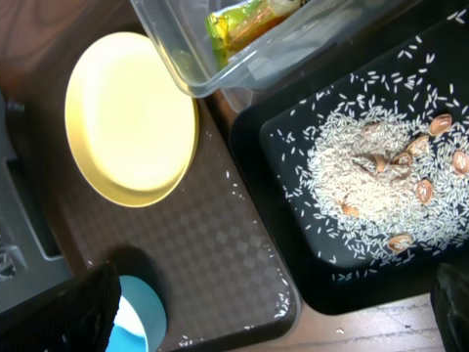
the plate located at x=130, y=112 side relative to gripper (left/right): left
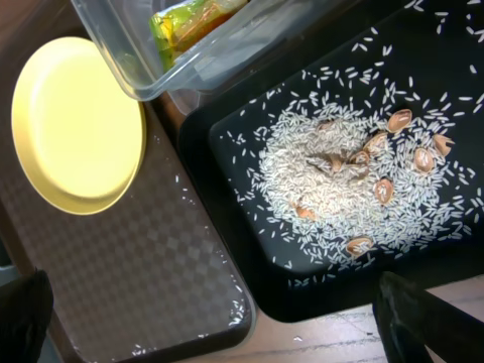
the plate located at x=78, y=120 side relative to gripper (left/right): left
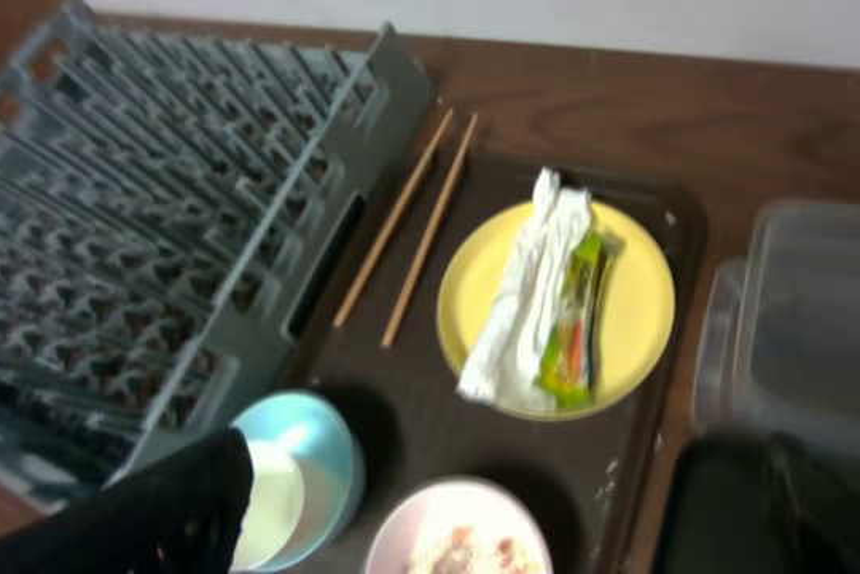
the plate located at x=639, y=295 side relative to gripper (left/right): right
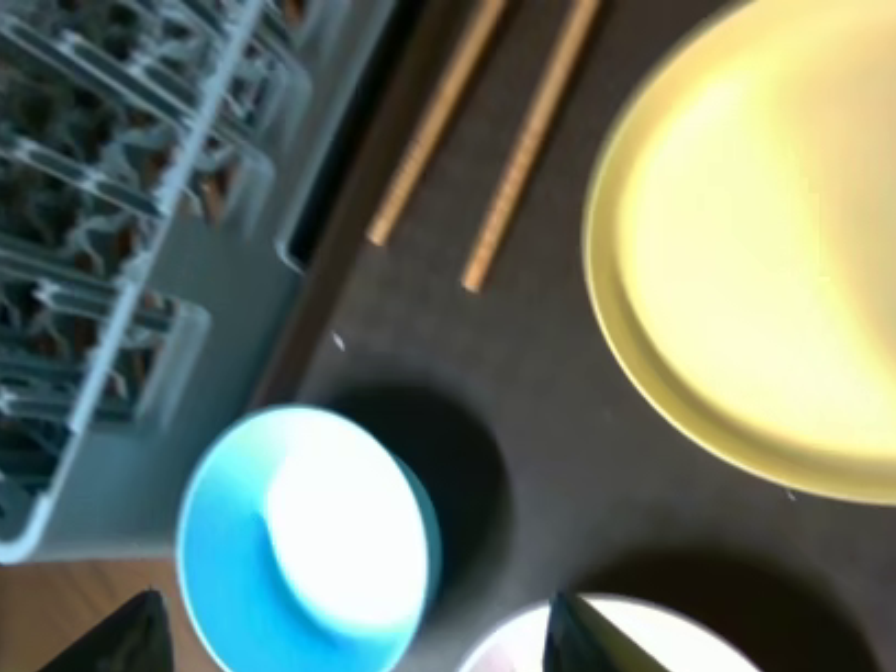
the plate located at x=822, y=229 side relative to gripper (left/right): right
